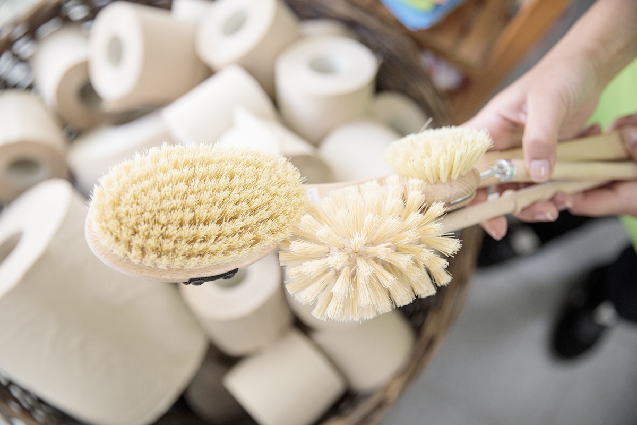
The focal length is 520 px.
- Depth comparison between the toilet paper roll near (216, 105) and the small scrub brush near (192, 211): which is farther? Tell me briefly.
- The toilet paper roll is deeper.
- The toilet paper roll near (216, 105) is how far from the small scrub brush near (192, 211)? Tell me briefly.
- It comes to 23.3 cm.
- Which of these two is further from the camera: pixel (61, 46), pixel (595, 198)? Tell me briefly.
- pixel (61, 46)
